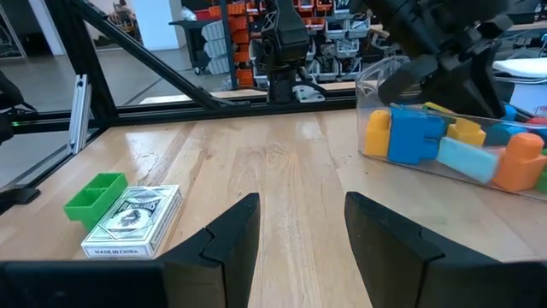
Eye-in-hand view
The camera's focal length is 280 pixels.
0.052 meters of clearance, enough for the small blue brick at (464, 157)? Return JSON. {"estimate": true}
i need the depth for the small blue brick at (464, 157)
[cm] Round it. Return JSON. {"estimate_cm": 32}
